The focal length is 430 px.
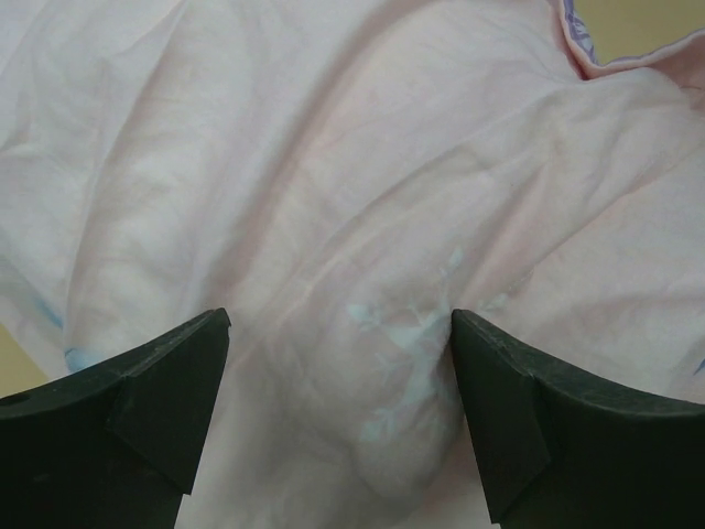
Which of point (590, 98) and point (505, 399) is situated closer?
point (505, 399)

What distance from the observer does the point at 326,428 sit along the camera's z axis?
14.1 cm

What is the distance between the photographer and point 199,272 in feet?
0.484

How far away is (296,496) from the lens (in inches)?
5.74

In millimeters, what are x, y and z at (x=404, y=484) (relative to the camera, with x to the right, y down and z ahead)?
(16, 70, 141)

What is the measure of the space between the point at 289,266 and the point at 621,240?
0.121m

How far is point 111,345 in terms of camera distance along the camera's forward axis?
0.160 meters

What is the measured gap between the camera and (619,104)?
170mm

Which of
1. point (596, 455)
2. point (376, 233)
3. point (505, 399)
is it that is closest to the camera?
point (596, 455)

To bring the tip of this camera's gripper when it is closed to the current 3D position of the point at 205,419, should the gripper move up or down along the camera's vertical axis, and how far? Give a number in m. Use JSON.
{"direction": "down", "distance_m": 0.029}

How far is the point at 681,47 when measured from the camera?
0.170 meters

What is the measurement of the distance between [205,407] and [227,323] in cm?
3.2

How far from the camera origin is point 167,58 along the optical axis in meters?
0.153

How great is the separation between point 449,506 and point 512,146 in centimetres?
12.9

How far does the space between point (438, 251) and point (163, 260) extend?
0.097m

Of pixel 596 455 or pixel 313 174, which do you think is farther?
pixel 313 174

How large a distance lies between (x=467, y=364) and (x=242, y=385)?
76 millimetres

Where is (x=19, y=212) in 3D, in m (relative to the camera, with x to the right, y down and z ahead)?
(-0.132, -0.023, 0.167)

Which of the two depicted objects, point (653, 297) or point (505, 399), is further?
point (653, 297)

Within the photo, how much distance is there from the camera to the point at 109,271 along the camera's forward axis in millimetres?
157

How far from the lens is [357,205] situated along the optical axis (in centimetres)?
14.5

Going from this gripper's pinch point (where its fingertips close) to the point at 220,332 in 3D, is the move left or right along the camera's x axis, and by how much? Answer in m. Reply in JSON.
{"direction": "left", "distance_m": 0.039}

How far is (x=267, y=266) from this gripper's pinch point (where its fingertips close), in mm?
31

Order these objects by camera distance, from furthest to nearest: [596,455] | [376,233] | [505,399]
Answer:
[376,233] → [505,399] → [596,455]

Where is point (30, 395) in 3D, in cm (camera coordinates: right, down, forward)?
(-6.0, 2.3, 7.9)

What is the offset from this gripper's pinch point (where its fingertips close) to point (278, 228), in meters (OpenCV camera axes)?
(-0.021, -0.031, 0.000)

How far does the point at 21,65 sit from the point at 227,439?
6.09 inches
